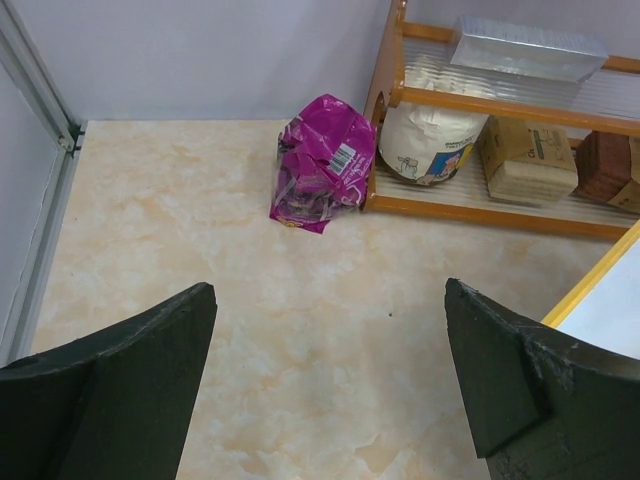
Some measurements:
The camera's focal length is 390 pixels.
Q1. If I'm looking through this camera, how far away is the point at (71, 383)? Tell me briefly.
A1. 6.8 cm from the camera.

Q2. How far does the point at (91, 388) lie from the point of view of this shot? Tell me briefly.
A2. Somewhere near 7.4 cm.

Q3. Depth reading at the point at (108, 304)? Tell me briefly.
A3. 41.1 cm.

